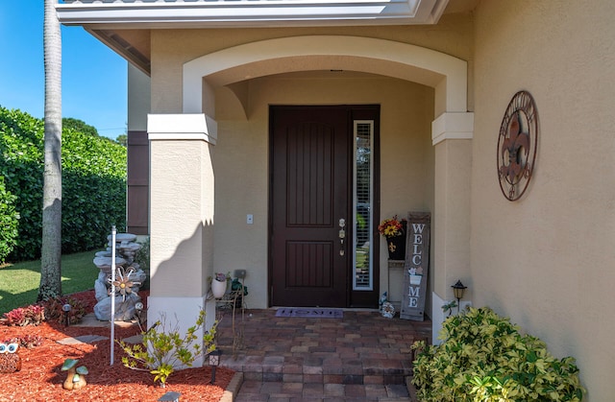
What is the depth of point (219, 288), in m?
3.842
